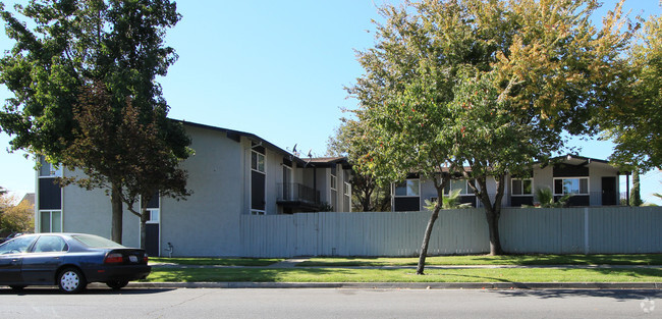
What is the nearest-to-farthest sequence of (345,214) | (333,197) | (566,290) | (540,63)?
1. (566,290)
2. (540,63)
3. (345,214)
4. (333,197)

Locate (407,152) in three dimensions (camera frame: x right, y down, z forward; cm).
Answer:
(200, -19, 1388)

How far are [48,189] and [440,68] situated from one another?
64.4 ft

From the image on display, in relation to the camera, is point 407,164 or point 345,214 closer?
point 407,164

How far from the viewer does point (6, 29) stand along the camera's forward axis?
66.0 ft

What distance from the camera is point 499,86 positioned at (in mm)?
18516

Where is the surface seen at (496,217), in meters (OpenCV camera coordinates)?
(6.57, 2.30, 21.20)

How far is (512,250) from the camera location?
2147 cm

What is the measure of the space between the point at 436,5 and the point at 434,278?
1126cm

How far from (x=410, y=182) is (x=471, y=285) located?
26.1m

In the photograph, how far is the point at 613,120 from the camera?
19.8 m

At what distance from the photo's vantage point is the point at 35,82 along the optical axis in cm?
1981

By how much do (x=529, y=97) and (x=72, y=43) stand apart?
17356 mm

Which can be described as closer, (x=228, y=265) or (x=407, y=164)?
(x=407, y=164)

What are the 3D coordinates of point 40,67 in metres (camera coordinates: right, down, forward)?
(-10.57, -3.33, 19.42)

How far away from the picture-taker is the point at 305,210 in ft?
105

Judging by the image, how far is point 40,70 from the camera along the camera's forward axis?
63.2 feet

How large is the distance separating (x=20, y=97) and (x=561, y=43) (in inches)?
778

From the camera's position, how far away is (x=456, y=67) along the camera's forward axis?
63.5 ft

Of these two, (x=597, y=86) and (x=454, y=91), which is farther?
(x=597, y=86)

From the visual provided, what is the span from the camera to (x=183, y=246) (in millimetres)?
24375

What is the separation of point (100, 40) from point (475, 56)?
14.6 metres

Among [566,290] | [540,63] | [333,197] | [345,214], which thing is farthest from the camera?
[333,197]
